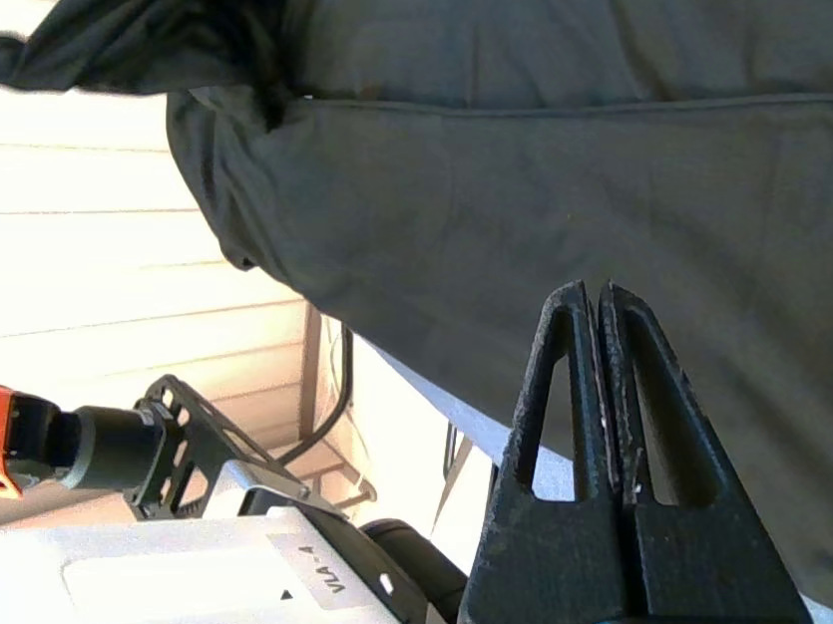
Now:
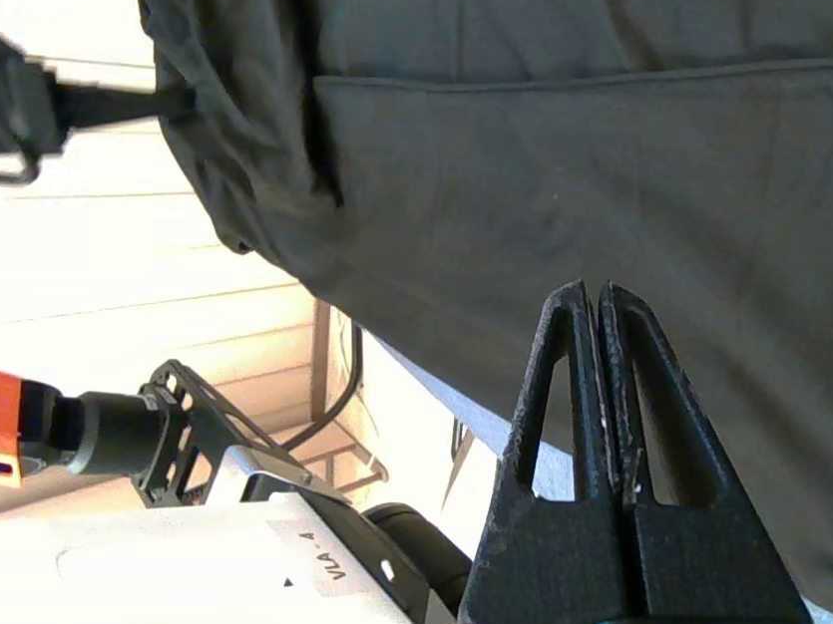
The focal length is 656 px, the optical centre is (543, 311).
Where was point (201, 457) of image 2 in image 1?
[197, 471]
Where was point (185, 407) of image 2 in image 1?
[181, 422]
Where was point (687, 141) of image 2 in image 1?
[694, 166]
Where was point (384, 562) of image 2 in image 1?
[383, 576]
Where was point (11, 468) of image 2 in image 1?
[3, 484]
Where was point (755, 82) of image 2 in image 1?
[758, 113]
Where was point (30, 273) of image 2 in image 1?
[20, 288]
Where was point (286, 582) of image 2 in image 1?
[285, 595]
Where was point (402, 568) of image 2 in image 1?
[400, 582]
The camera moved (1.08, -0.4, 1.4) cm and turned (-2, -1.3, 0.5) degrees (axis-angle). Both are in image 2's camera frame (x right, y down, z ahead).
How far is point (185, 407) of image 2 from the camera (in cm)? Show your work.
In image 1: (181, 422)
Lens distortion: small
Without the rotation = (181, 422) rotated by (2, 1.3, -0.5) degrees = (203, 400)
Shift in x = 203 - 185 = 18 px
Pixels from centre = 203 - 543 = -340 px
Depth = (focal length · move right - pixels from centre · move ahead) / shift = (656 · 1.08 - (-340) · 1.4) / 18 = (708.48 - (-476)) / 18 = 1184.48 / 18 = 65.8 cm
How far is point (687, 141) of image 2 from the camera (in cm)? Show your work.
In image 1: (694, 166)
Lens distortion: small
Without the rotation = (694, 166) rotated by (2, 1.3, -0.5) degrees = (710, 140)
Shift in x = 710 - 687 = 23 px
Pixels from centre = 710 - 543 = 167 px
Depth = (focal length · move right - pixels from centre · move ahead) / shift = (656 · 1.08 - 167 · 1.4) / 23 = (708.48 - 233.8) / 23 = 474.68 / 23 = 20.6 cm
